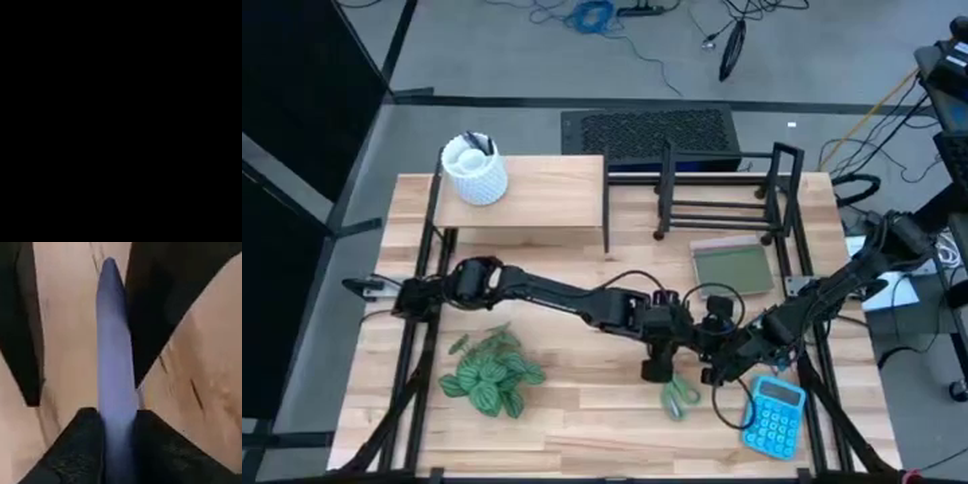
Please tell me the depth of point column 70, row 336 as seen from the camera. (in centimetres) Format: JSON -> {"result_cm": 19.5}
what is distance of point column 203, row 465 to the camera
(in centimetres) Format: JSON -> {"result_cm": 7.7}
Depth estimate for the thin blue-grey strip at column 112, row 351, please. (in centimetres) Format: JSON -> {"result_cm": 10.8}
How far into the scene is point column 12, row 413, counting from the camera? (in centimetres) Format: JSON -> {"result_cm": 18.6}
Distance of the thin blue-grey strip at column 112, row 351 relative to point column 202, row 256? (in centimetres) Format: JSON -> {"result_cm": 3.1}
